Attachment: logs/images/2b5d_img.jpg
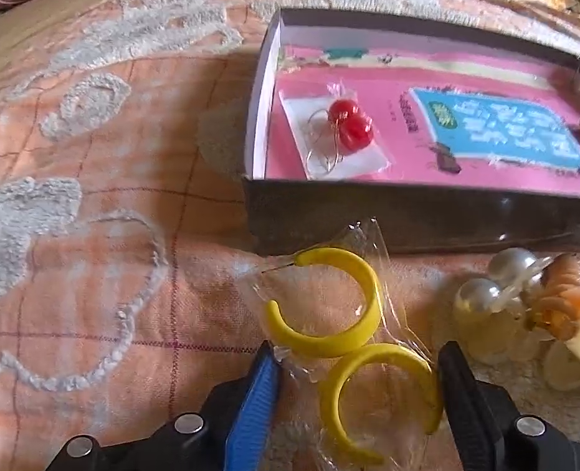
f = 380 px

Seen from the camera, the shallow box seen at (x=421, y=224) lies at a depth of 0.140 meters.
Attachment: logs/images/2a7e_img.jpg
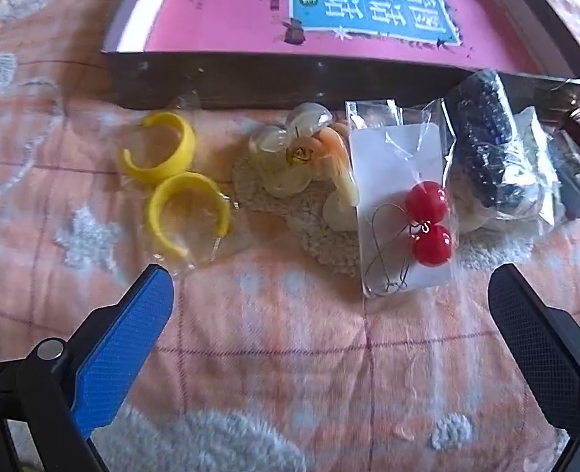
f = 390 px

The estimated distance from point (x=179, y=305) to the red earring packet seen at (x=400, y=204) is 0.099 meters.
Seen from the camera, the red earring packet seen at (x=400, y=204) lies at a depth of 0.145 meters.
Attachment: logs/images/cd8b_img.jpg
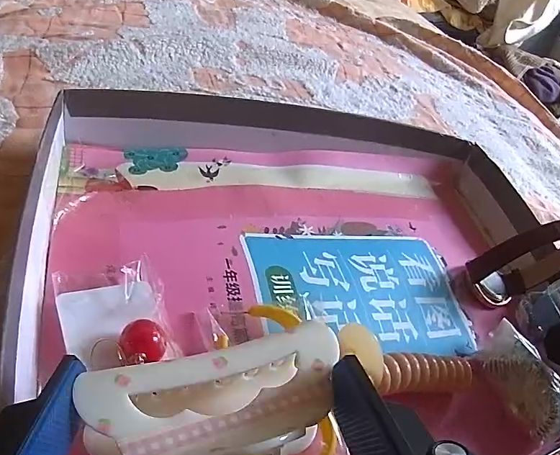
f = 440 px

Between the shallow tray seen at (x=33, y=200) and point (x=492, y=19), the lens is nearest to the shallow tray seen at (x=33, y=200).
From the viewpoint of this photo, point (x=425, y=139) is 0.313 meters away.
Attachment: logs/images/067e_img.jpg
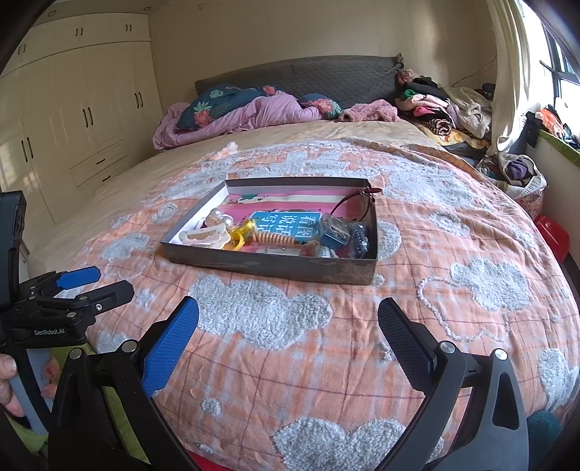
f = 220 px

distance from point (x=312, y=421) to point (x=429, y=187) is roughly 0.495 meters
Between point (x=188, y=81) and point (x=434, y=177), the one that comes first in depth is point (x=434, y=177).
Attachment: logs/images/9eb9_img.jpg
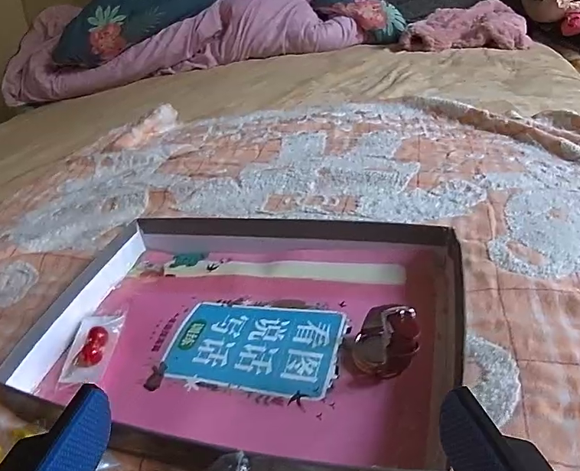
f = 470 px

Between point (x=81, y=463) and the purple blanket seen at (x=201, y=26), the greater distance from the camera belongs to the purple blanket seen at (x=201, y=26).
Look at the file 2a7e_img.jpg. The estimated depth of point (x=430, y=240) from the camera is 0.141 meters.
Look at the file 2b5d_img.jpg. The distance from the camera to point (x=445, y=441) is 0.105 meters.
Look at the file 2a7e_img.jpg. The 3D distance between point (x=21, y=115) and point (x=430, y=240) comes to 0.227 meters.
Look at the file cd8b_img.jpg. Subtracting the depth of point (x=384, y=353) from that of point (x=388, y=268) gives 0.056 meters.
